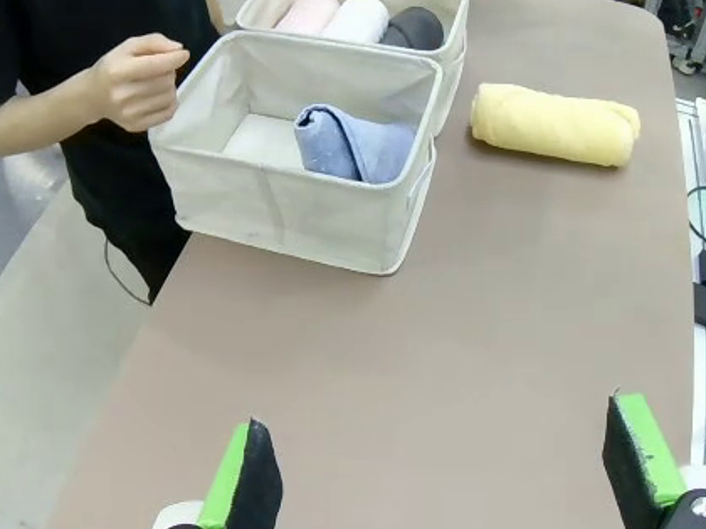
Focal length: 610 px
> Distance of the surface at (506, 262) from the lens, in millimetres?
~680 mm.
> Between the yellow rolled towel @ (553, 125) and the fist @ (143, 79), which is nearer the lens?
The fist.
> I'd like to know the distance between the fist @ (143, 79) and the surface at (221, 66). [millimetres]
~218 mm.
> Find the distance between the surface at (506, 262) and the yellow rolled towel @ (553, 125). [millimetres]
~196 mm.
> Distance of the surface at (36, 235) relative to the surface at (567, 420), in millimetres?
~1783 mm.
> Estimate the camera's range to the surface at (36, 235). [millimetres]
~1814 mm.
